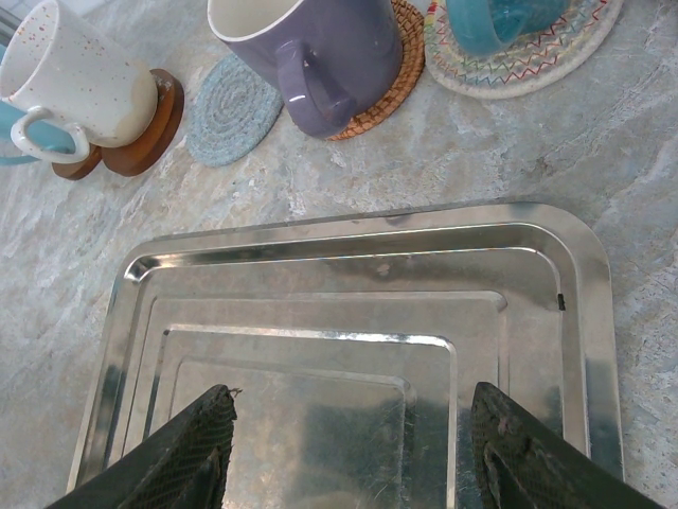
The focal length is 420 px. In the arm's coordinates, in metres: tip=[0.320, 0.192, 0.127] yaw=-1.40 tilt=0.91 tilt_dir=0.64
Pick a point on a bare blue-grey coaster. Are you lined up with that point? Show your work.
Bare blue-grey coaster: pixel (236, 109)
Spot straight below the gripper: (478, 400)
Offset right in the image ≈ -0.164 m
Offset up in the image ≈ 0.217 m
Image right, in the arm's axes = (cos(yaw), sin(yaw)) = (cos(-1.40), sin(-1.40)) = (0.170, -0.985)
Image up, in the arm's axes = (-sin(yaw), cos(yaw)) = (0.985, 0.170)
Move = offset right · image right + offset up · image up = -0.164 · (0.170, -0.985) + 0.217 · (0.985, 0.170) = (0.186, 0.198) m
New position = tip + move = (0.320, 0.192) + (0.186, 0.198) = (0.506, 0.390) m
Length of the move = √(0.186² + 0.198²) = 0.272 m
Lined up (within 0.02 m)? 0.272 ≥ 0.02, so no
